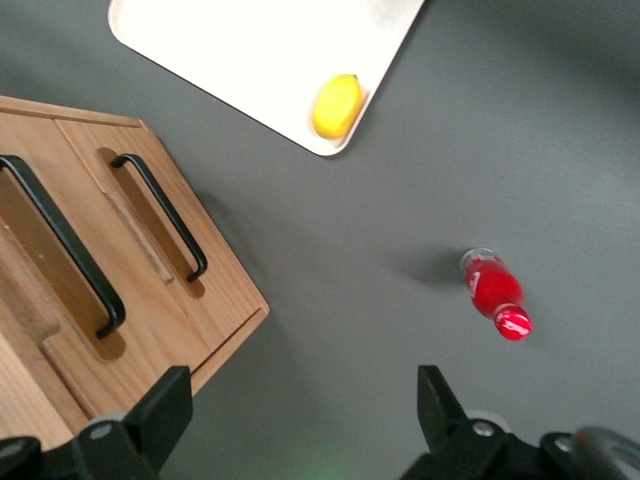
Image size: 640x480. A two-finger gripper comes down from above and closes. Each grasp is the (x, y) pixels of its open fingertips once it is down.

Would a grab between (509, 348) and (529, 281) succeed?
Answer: Yes

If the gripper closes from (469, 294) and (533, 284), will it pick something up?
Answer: No

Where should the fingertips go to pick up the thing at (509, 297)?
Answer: [[475, 322], [539, 310]]

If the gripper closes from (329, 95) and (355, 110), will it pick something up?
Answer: No

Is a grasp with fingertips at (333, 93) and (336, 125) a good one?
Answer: No

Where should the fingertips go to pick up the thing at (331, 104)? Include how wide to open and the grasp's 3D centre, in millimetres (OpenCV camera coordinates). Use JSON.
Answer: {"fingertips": [[315, 95], [364, 120]], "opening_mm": 70, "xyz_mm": [19, -169, 491]}

